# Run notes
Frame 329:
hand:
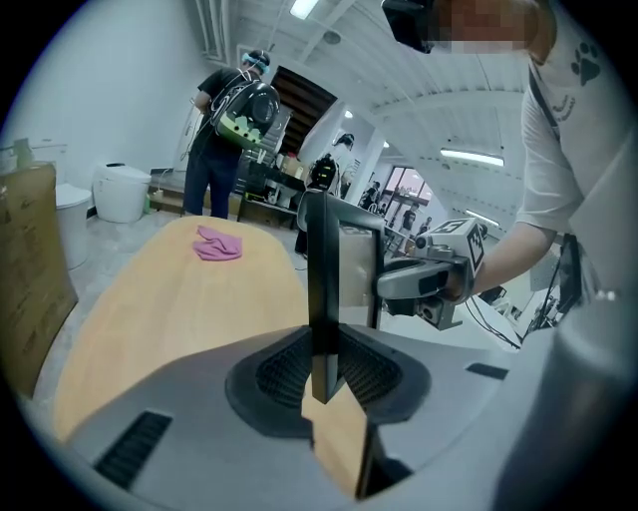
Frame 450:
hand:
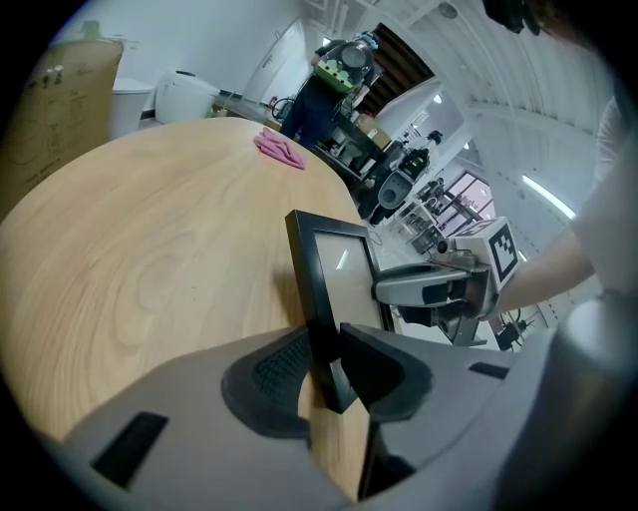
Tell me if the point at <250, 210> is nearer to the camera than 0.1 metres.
no

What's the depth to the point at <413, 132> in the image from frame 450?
3.1 metres

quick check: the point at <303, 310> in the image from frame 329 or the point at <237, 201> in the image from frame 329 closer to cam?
the point at <303, 310> in the image from frame 329

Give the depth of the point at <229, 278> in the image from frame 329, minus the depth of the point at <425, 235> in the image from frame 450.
-2.9 metres

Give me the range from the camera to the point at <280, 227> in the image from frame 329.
2.5 metres

